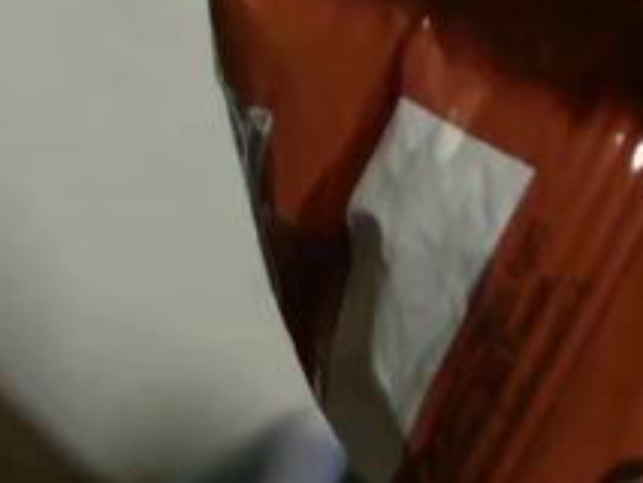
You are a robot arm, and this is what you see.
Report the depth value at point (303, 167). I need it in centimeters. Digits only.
7.4
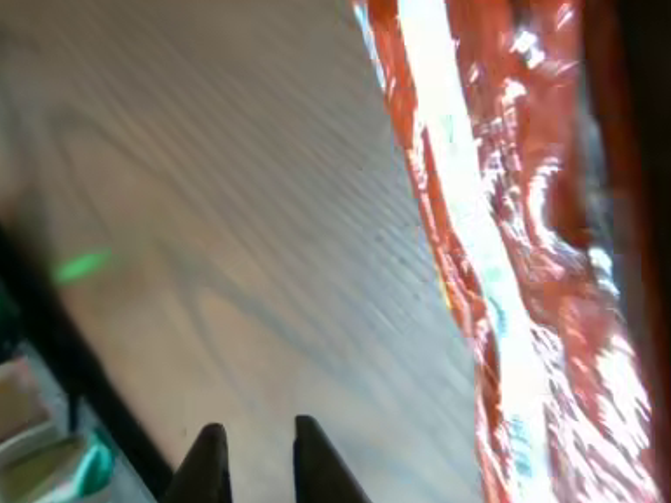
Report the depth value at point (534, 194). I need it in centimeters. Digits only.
10.8
